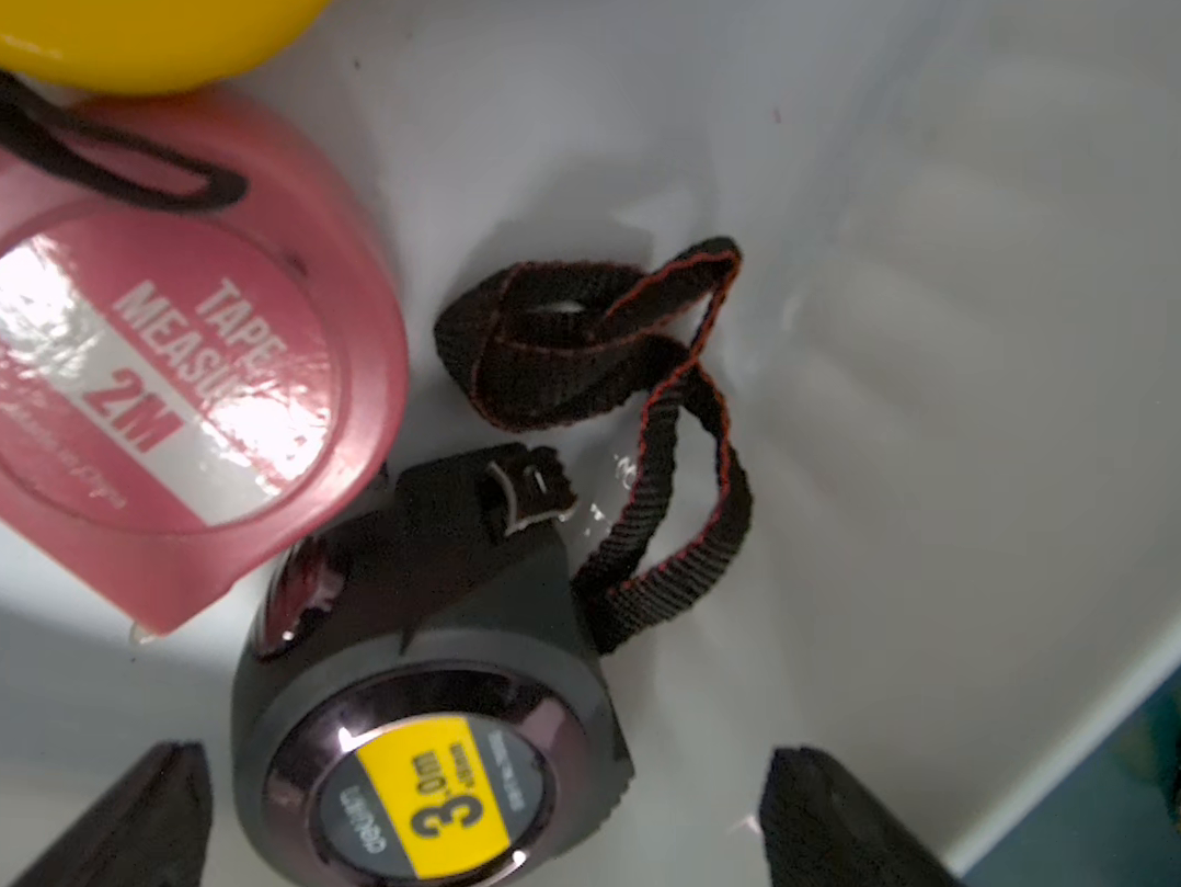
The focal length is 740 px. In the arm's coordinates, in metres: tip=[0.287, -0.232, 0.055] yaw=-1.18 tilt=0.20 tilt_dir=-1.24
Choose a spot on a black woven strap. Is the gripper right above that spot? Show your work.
Black woven strap: at (632, 376)
Spot straight below the gripper: (484, 761)
Error right in the image: about 0.029 m
Error up in the image: about 0.037 m
Image right, in the arm's axes = (cos(yaw), sin(yaw)) = (cos(-1.18), sin(-1.18)) = (0.381, -0.925)
Image up, in the arm's axes = (-sin(yaw), cos(yaw)) = (0.925, 0.381)
Move = error right * image right + error up * image up = 0.029 * (0.381, -0.925) + 0.037 * (0.925, 0.381) = (0.045, -0.013) m
Goal = tip + move = (0.287, -0.232) + (0.045, -0.013) = (0.332, -0.245) m
Distance to move = sqrt(0.045^2 + (-0.013)^2) = 0.047 m
Lined up (within 0.02 m)? 0.047 >= 0.02, so no
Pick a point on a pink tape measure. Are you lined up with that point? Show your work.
Pink tape measure: at (130, 364)
Spot straight below the gripper: (484, 761)
Error right in the image: about -0.036 m
Error up in the image: about 0.051 m
Image right, in the arm's axes = (cos(yaw), sin(yaw)) = (cos(-1.18), sin(-1.18)) = (0.381, -0.925)
Image up, in the arm's axes = (-sin(yaw), cos(yaw)) = (0.925, 0.381)
Move = error right * image right + error up * image up = -0.036 * (0.381, -0.925) + 0.051 * (0.925, 0.381) = (0.033, 0.053) m
Goal = tip + move = (0.287, -0.232) + (0.033, 0.053) = (0.320, -0.179) m
Distance to move = sqrt(0.033^2 + 0.053^2) = 0.062 m
Lined up (within 0.02 m)? 0.062 >= 0.02, so no
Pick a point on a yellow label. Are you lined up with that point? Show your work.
Yellow label: at (427, 740)
Spot straight below the gripper: (484, 761)
Error right in the image: about -0.007 m
Error up in the image: about 0.004 m
Image right, in the arm's axes = (cos(yaw), sin(yaw)) = (cos(-1.18), sin(-1.18)) = (0.381, -0.925)
Image up, in the arm's axes = (-sin(yaw), cos(yaw)) = (0.925, 0.381)
Move = error right * image right + error up * image up = -0.007 * (0.381, -0.925) + 0.004 * (0.925, 0.381) = (0.001, 0.008) m
Goal = tip + move = (0.287, -0.232) + (0.001, 0.008) = (0.288, -0.224) m
Distance to move = sqrt(0.001^2 + 0.008^2) = 0.008 m
Lined up (within 0.02 m)? 0.008 < 0.02, so yes
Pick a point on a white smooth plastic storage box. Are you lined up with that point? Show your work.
White smooth plastic storage box: at (1043, 250)
Spot straight below the gripper: (484, 761)
Error right in the image: about 0.074 m
Error up in the image: about 0.058 m
Image right, in the arm's axes = (cos(yaw), sin(yaw)) = (cos(-1.18), sin(-1.18)) = (0.381, -0.925)
Image up, in the arm's axes = (-sin(yaw), cos(yaw)) = (0.925, 0.381)
Move = error right * image right + error up * image up = 0.074 * (0.381, -0.925) + 0.058 * (0.925, 0.381) = (0.082, -0.046) m
Goal = tip + move = (0.287, -0.232) + (0.082, -0.046) = (0.369, -0.278) m
Distance to move = sqrt(0.082^2 + (-0.046)^2) = 0.094 m
Lined up (within 0.02 m)? 0.094 >= 0.02, so no
